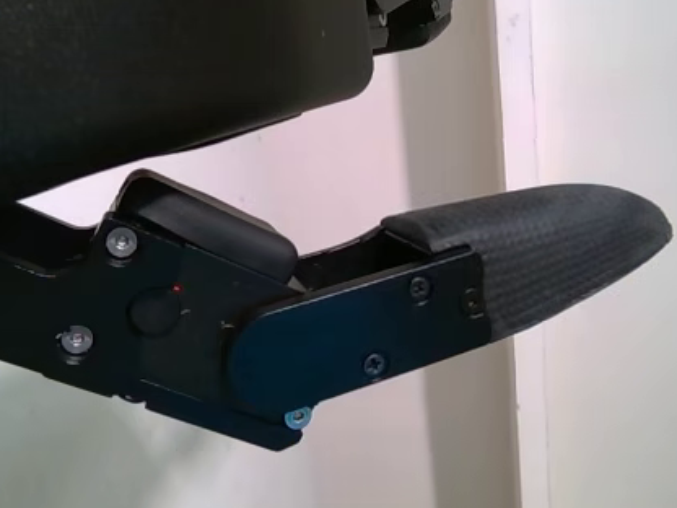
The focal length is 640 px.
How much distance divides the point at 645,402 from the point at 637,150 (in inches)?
9.20

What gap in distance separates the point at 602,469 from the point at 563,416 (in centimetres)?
7.0

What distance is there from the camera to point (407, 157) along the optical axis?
570 millimetres

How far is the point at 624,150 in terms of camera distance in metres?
0.55

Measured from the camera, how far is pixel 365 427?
0.62 m

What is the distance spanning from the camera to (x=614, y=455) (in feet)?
2.04

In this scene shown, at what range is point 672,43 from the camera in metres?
0.53

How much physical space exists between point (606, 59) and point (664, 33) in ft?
0.17

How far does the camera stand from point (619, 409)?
610 mm

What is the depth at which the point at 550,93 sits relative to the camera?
53.8 cm

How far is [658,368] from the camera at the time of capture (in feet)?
1.97

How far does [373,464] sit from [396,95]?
0.35m

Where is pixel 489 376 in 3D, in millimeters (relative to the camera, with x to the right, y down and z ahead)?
(139, 114, 611)

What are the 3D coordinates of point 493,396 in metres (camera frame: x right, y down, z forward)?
(0.145, 0.133, 0.615)

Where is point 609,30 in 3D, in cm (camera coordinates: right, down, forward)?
(22.5, -18.6, 52.8)

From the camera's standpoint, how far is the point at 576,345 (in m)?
0.59
